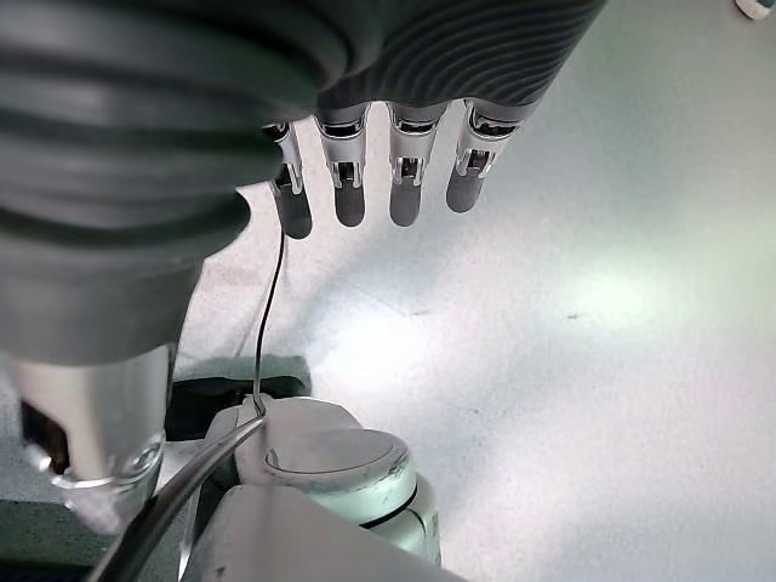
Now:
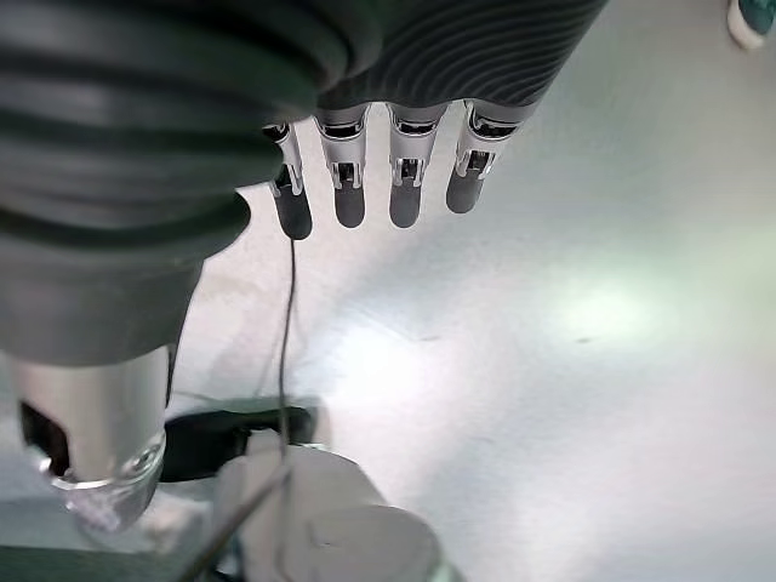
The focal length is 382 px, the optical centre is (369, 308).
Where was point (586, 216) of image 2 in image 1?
[581, 193]
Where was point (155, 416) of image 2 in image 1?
on the gripper
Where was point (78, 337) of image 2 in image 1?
on the gripper
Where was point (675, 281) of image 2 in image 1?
[669, 260]
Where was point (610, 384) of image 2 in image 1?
[598, 360]
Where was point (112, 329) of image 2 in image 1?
on the gripper
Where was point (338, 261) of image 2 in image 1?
[332, 235]
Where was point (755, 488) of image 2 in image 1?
[739, 464]
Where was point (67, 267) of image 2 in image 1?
on the gripper
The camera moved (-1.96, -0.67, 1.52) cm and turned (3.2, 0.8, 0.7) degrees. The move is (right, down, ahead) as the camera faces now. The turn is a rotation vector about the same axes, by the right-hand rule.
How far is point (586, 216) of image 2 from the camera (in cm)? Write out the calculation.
Same point in image 1: (581, 193)
Lens distortion: small
Without the rotation = (581, 193) rotated by (-3.2, -0.8, -0.7) degrees = (570, 214)
Parallax in x = 570 − 586 = -16 px
Pixels from centre = 570 − 369 = 201 px
Depth = (focal length × move right − pixels from centre × move ahead) / parallax = (382 × (-1.96) − 201 × 1.52) / (-16) = (-748.72 − 305.52) / (-16) = -1054.24 / (-16) = 65.9 cm
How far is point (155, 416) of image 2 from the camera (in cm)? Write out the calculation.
Same point in image 1: it moves with the camera, so can't triangulate
Depth ≈ 7.0 cm
